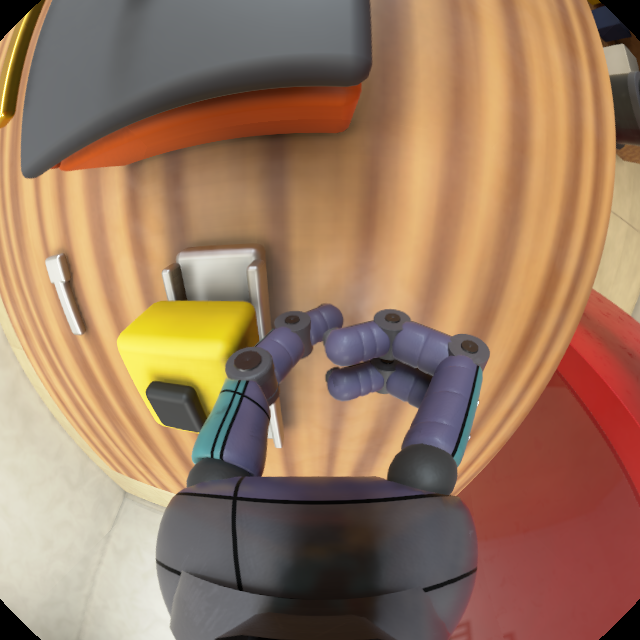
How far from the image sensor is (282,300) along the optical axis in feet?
0.43

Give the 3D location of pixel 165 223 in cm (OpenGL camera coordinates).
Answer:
(-8.1, 5.1, -11.1)

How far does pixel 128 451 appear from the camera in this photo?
0.25 metres

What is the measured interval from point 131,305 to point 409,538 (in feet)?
0.59

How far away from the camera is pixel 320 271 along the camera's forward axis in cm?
12.4

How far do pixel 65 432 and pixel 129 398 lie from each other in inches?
165.21

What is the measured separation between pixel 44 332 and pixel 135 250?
19.4 cm

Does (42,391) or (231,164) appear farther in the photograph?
(42,391)

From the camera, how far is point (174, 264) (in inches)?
4.17

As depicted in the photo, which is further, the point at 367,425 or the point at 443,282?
the point at 367,425

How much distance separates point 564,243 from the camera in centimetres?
10.4

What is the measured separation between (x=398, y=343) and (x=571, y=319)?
7.36 inches

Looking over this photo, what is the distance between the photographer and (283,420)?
0.599 feet

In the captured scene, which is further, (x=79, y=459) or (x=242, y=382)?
(x=79, y=459)

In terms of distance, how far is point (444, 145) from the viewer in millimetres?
89

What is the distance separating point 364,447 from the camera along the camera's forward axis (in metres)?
0.20

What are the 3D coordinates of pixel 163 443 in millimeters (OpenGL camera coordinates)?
(-172, -136, -222)

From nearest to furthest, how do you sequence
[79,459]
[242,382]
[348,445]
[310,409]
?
[242,382] < [310,409] < [348,445] < [79,459]

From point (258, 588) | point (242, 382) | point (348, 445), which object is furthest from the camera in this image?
point (348, 445)

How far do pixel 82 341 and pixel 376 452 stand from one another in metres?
0.28

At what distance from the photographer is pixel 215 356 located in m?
0.07

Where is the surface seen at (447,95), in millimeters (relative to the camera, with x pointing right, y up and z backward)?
(59, 104, -75)

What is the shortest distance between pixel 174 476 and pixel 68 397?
18.4 centimetres
